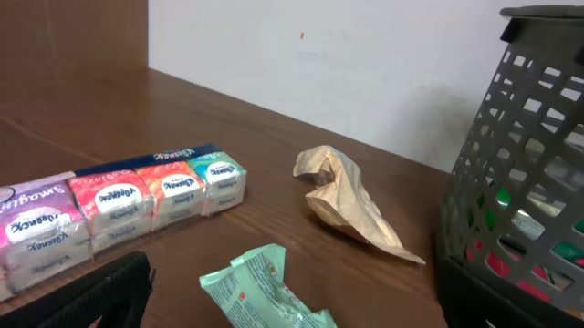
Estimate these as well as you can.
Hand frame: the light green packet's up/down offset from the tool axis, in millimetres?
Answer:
120mm down
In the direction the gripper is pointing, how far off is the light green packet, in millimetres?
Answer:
97mm
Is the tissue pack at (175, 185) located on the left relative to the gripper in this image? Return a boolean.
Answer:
true
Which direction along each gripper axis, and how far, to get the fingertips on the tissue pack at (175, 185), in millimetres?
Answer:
118mm left, 76mm down and 184mm forward
